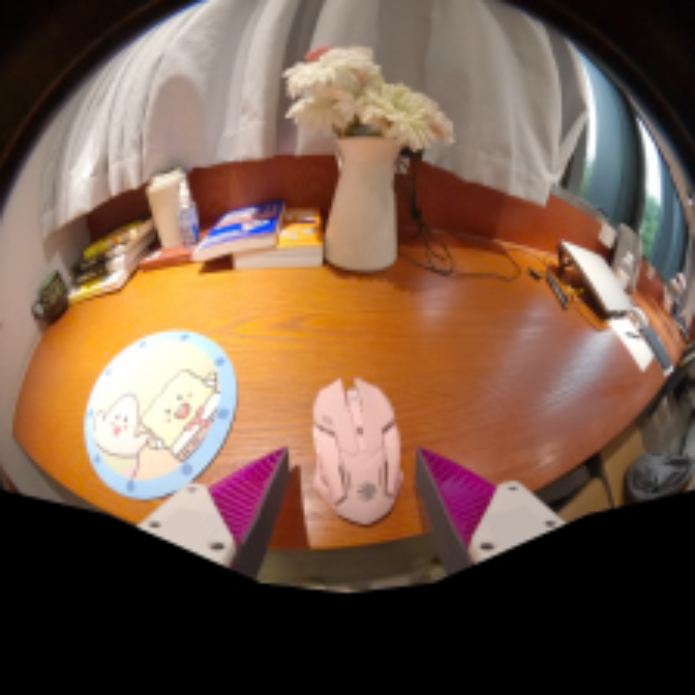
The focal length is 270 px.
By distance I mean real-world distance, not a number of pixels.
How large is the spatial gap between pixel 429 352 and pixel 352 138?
302 millimetres

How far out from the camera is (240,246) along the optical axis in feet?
1.261

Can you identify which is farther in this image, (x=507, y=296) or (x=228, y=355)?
(x=507, y=296)

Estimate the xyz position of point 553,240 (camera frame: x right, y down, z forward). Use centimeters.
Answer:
(66.4, -34.3, 63.1)

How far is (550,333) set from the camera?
1.179 feet

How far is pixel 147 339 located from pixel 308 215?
38.5 cm

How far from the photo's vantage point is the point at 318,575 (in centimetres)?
65.3

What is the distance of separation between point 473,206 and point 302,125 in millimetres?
487

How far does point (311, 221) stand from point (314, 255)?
115 millimetres

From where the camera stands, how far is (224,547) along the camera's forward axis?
0.061 metres

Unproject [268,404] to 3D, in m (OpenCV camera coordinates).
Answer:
(-0.076, 0.055, 0.247)

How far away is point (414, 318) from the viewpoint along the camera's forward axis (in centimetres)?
35.3

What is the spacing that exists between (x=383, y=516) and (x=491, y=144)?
0.580 meters

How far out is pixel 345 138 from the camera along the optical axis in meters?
0.291

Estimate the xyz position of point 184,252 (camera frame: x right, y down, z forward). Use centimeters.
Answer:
(-30.6, -17.6, 41.9)

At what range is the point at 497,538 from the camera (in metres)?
0.061

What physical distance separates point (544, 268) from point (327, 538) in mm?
754

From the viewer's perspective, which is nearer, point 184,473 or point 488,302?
point 184,473

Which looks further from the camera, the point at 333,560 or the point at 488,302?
the point at 333,560

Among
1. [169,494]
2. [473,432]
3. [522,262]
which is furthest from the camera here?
[522,262]

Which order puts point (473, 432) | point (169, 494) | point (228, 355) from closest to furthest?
point (169, 494)
point (473, 432)
point (228, 355)

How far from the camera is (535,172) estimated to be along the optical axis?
15.00 inches

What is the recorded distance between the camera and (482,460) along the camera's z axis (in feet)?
0.702
